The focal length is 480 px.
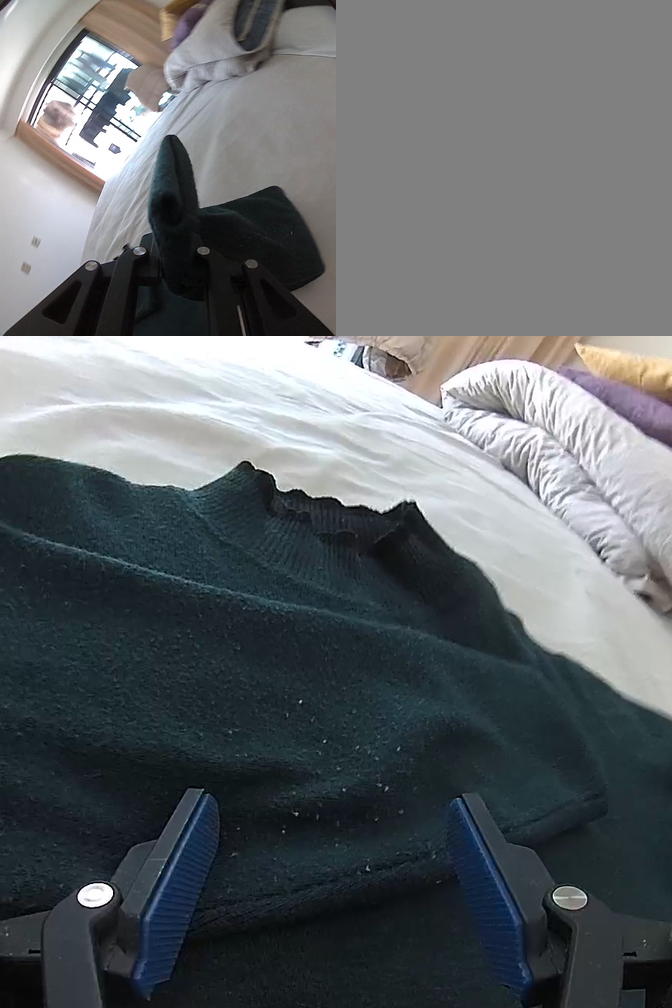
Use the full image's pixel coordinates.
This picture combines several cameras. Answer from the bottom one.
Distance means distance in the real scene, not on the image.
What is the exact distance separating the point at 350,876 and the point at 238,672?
0.078 meters

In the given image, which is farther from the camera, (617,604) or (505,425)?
(505,425)

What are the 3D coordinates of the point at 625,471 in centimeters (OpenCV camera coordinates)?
(63.9, -44.8, 85.3)

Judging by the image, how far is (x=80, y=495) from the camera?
0.591 ft

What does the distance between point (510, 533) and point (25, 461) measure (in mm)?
551

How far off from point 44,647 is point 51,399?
10.01 inches

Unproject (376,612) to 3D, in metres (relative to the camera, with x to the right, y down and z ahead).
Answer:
(0.020, -0.030, 0.239)

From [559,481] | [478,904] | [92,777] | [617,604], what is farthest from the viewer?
[559,481]

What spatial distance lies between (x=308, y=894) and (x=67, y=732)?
0.081m

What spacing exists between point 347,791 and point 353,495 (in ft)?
0.951

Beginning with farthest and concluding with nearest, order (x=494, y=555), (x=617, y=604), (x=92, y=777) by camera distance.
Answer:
(x=617, y=604) > (x=494, y=555) > (x=92, y=777)

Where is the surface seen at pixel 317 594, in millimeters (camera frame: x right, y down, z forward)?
(-9, -37, 224)

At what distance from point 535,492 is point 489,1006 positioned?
48.83 inches

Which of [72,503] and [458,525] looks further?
[458,525]

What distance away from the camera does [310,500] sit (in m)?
0.279

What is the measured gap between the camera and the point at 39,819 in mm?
103

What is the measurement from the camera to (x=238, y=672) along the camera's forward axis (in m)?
0.164

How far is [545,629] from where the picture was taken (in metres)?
0.389

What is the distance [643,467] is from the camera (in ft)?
2.690

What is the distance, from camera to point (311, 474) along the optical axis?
0.360 m

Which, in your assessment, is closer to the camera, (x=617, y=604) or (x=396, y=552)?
(x=396, y=552)

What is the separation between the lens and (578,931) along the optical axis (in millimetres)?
62

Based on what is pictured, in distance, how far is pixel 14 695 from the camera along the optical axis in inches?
4.62
